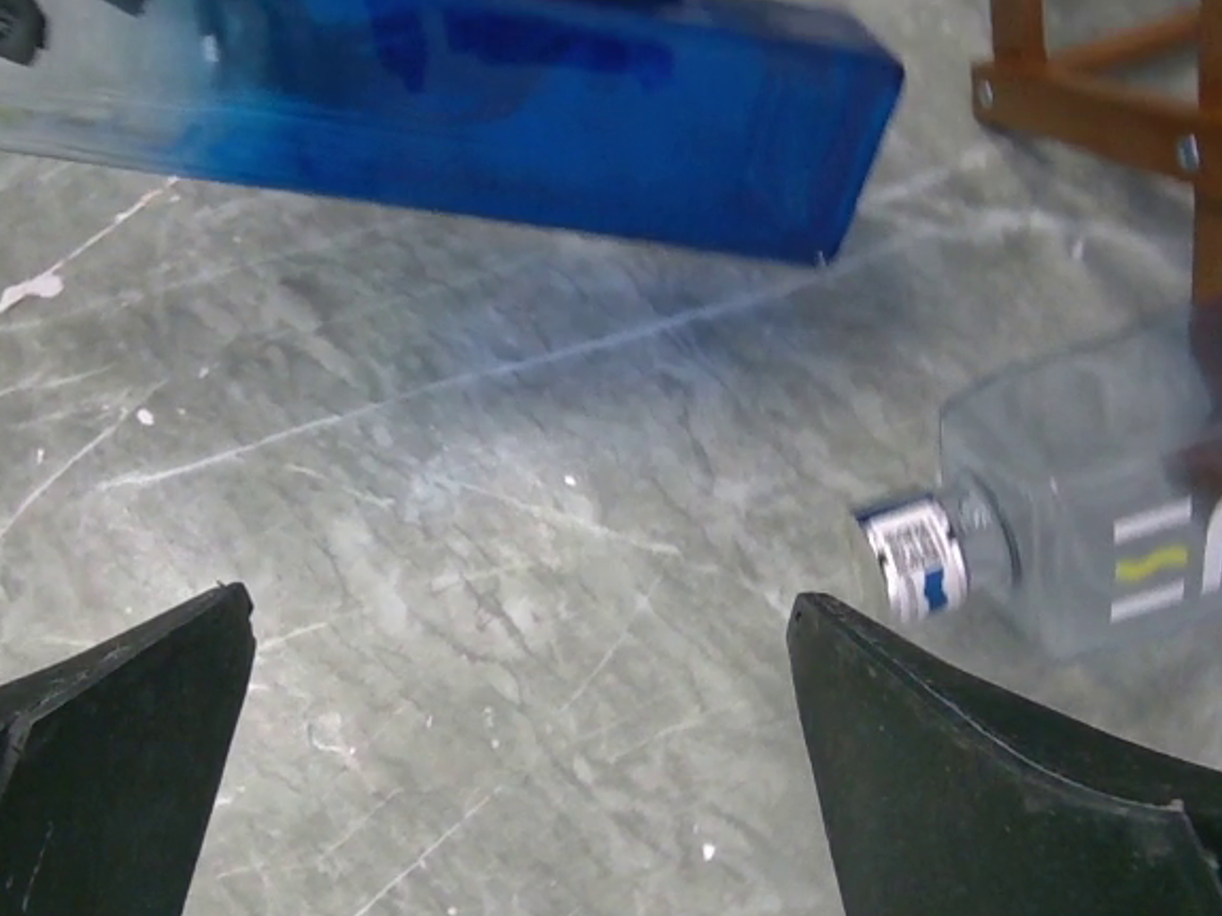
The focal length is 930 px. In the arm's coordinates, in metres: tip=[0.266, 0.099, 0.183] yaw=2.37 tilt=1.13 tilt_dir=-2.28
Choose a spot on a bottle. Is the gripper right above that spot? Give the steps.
Bottle: at (1138, 504)
Where the gripper would land: (598, 680)
Gap right in the image ~ 0.133 m
Gap up in the image ~ 0.033 m
Image right, in the arm's axes = (cos(yaw), sin(yaw)) = (cos(2.37), sin(2.37)) = (-0.717, 0.697)
Image up, in the arm's axes = (-sin(yaw), cos(yaw)) = (-0.697, -0.717)
Move = gap right * image right + gap up * image up = 0.133 * (-0.717, 0.697) + 0.033 * (-0.697, -0.717) = (-0.118, 0.069) m
Goal = tip + move = (0.266, 0.099) + (-0.118, 0.069) = (0.148, 0.168) m
Distance to move = sqrt((-0.118)**2 + 0.069**2) = 0.137 m
Lined up (within 0.02 m)? 0.137 >= 0.02, so no
